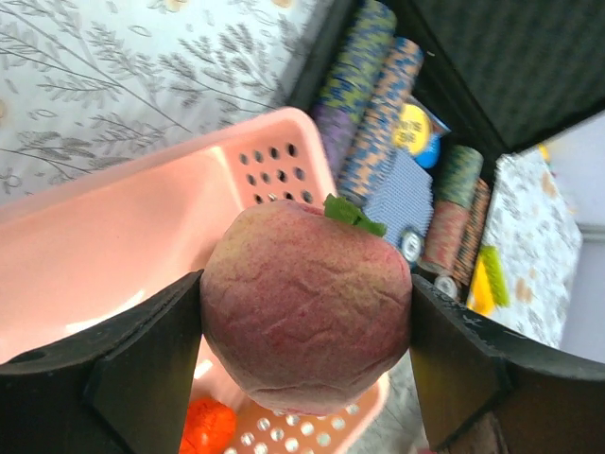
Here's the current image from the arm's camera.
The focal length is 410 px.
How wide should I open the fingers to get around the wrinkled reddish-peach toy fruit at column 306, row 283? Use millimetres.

about 66 mm

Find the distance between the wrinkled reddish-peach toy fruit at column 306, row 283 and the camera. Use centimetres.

about 12 cm

